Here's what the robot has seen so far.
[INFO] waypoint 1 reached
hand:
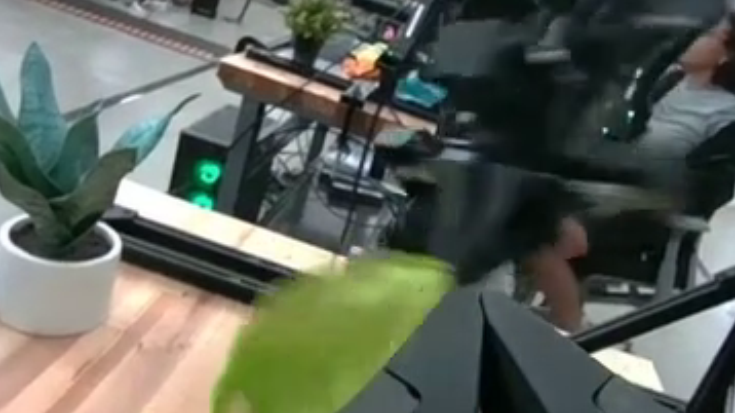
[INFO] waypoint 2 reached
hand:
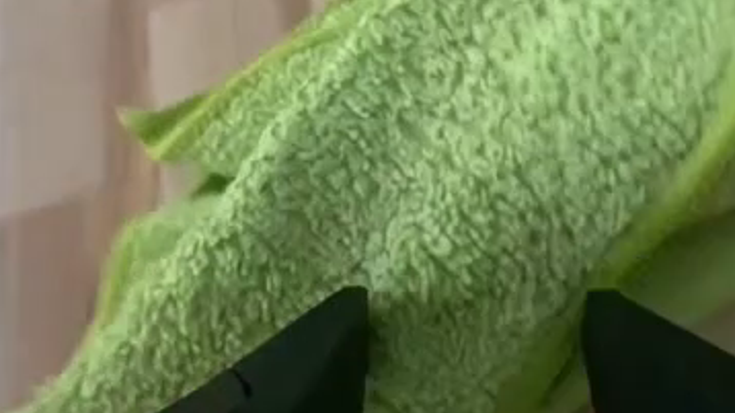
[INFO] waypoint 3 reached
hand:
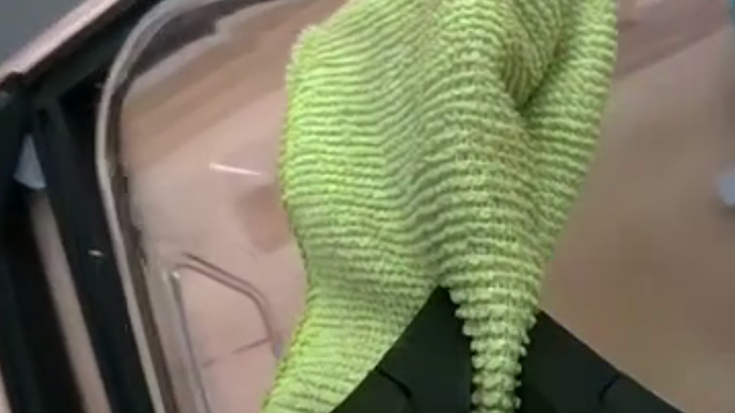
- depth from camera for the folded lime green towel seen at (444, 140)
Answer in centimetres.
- The folded lime green towel seen at (444, 140) appears at a camera distance of 9.7 centimeters.
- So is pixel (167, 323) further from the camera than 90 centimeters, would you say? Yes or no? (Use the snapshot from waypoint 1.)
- No
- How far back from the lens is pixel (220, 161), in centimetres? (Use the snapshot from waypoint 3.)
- The z-distance from the camera to pixel (220, 161) is 28.0 centimeters.
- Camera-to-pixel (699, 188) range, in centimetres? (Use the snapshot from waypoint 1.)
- The range from the camera to pixel (699, 188) is 32.8 centimeters.
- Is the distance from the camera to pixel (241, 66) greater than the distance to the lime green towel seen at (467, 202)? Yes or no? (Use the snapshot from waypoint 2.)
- Yes
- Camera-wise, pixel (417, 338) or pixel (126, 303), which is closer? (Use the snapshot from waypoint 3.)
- Between pixel (126, 303) and pixel (417, 338), the nearer to the camera turns out to be pixel (417, 338).
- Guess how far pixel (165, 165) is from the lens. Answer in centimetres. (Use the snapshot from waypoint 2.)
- Relative to the camera, pixel (165, 165) sits at a depth of 16.7 centimeters.
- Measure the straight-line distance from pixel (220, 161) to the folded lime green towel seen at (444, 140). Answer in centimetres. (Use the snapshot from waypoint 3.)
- In the real scene, pixel (220, 161) and the folded lime green towel seen at (444, 140) are separated by 19.7 centimeters, point to point.
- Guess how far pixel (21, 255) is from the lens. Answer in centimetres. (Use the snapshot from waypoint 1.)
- In camera coordinates, pixel (21, 255) has a depth of 57.8 centimeters.
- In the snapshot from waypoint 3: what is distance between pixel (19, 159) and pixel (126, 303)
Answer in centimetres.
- Between pixel (19, 159) and pixel (126, 303), the distance is 8.3 centimeters.
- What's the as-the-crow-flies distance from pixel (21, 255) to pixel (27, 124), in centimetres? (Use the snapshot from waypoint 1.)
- The estimated distance from pixel (27, 124) to pixel (21, 255) is 11.2 centimeters.
